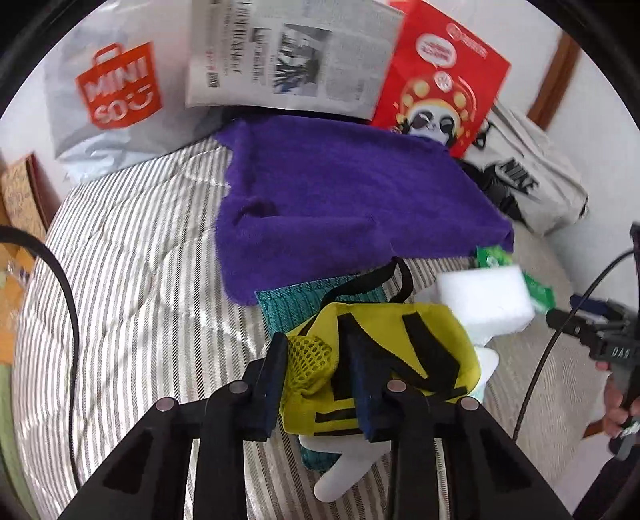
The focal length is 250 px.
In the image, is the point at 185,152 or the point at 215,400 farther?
the point at 185,152

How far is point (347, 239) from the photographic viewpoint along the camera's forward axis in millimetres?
175

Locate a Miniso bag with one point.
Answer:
[108, 96]

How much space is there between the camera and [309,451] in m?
0.12

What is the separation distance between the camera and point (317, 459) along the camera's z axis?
0.11m

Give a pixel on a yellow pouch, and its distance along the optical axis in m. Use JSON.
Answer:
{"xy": [400, 360], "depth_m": 0.114}

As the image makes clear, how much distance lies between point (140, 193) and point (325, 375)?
25.4 centimetres

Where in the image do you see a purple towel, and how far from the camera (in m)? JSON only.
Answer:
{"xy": [344, 208], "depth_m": 0.235}

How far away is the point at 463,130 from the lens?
0.33 meters

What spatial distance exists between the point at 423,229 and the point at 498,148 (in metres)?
0.35

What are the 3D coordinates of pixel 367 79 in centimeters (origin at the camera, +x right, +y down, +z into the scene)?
(7.1, -27.4, 25.3)

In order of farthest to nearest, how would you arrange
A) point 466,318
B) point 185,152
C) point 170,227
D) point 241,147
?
point 185,152, point 241,147, point 170,227, point 466,318

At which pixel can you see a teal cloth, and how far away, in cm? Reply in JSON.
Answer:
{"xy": [288, 306], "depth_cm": 15.9}

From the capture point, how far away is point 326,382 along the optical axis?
0.10 metres

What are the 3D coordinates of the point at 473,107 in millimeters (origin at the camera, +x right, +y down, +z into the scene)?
(279, -301, 287)

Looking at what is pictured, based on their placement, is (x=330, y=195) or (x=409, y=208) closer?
(x=330, y=195)

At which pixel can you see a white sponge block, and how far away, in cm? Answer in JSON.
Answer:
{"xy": [486, 300], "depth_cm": 15.6}

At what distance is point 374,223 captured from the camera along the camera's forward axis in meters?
0.18

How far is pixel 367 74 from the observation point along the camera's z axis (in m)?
0.25

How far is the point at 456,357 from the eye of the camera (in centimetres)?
11.7

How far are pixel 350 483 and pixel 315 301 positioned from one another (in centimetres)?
11.3

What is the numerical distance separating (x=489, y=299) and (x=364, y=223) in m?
0.12

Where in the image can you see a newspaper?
(288,56)
